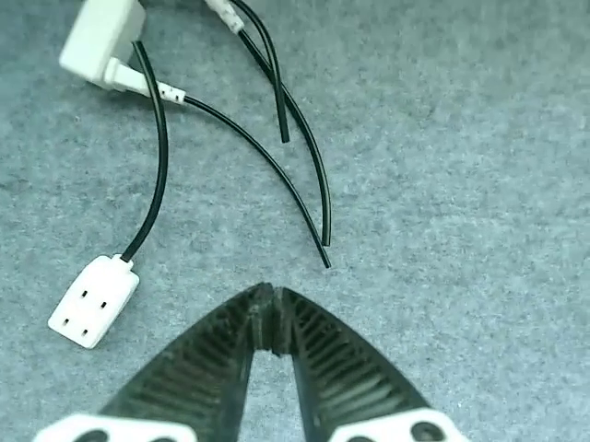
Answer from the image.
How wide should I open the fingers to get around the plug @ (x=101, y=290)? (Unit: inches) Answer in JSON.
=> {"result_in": 1.2}
